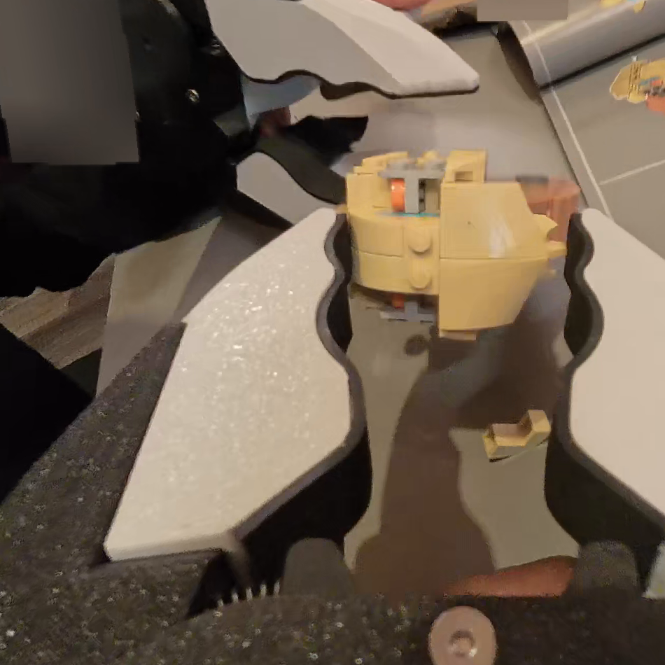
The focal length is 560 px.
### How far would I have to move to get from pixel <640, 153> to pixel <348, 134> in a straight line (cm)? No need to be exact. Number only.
13

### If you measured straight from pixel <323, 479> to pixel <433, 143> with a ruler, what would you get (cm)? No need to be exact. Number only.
27

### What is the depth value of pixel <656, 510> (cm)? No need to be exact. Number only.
6

